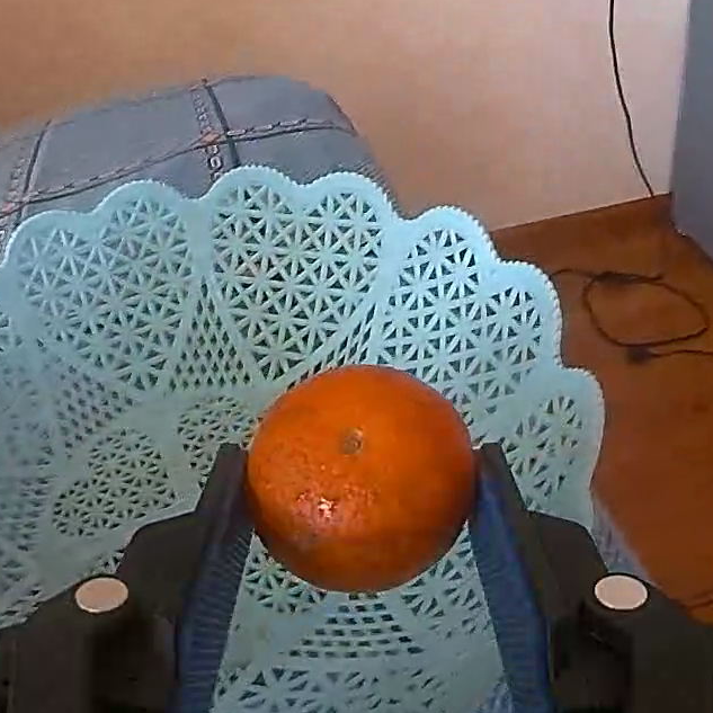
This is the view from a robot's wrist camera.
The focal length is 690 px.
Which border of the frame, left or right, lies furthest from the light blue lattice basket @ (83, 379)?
Right
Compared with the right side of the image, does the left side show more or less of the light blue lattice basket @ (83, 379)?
More
